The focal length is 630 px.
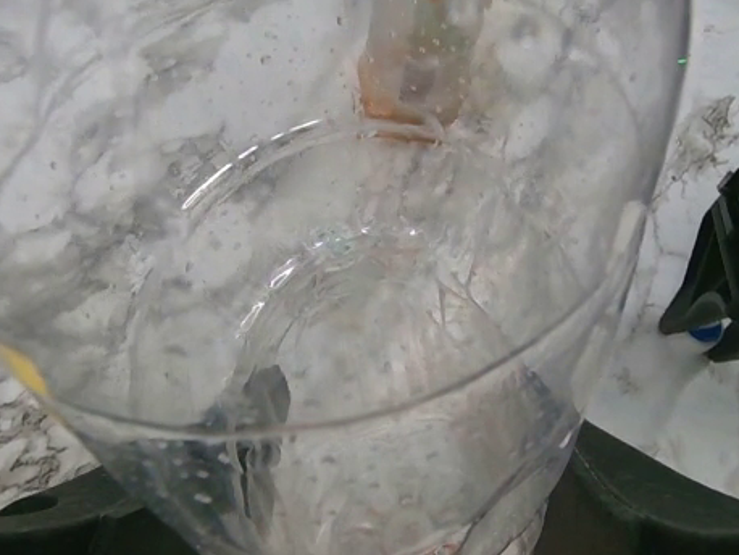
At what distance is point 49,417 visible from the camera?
0.307 m

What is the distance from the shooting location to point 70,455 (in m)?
0.300

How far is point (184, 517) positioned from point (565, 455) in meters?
0.056

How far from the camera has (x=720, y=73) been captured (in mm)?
459

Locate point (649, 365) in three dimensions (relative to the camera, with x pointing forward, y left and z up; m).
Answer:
(0.349, -0.161, -0.051)

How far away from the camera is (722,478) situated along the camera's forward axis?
12.73 inches

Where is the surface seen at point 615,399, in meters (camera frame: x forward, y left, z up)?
(0.338, -0.137, -0.068)

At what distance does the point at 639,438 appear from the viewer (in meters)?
0.329

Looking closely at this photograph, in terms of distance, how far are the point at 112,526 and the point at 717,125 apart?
0.480 metres

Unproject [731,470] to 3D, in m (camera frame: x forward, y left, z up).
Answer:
(0.326, -0.199, -0.106)

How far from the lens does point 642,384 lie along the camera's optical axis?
343mm

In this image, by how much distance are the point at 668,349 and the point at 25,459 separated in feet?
1.115

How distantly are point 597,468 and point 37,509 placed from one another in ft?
0.233

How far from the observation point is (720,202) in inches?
11.96

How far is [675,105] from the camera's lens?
17.20 inches

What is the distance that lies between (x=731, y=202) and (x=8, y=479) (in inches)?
14.20

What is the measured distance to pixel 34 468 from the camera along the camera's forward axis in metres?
0.296
